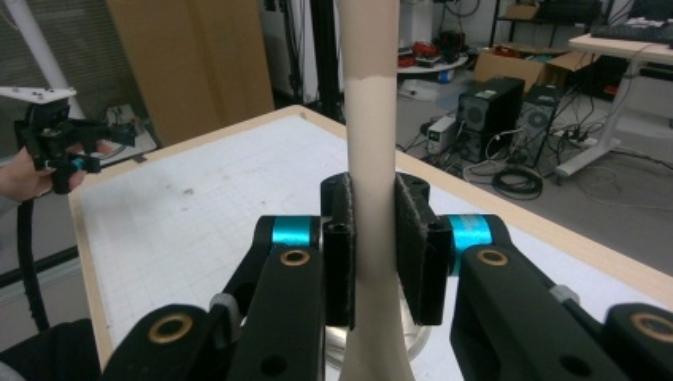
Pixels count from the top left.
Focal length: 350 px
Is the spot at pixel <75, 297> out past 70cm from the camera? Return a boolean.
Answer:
True
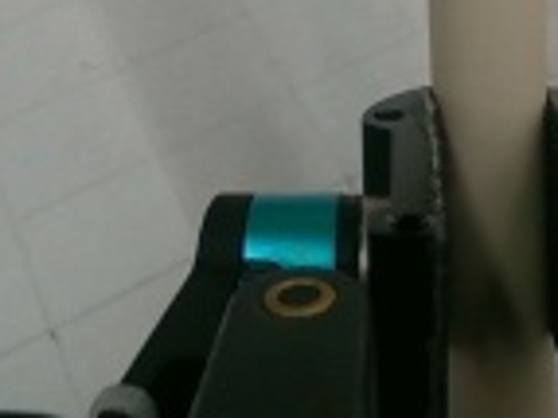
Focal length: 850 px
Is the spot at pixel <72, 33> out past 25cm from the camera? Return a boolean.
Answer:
False
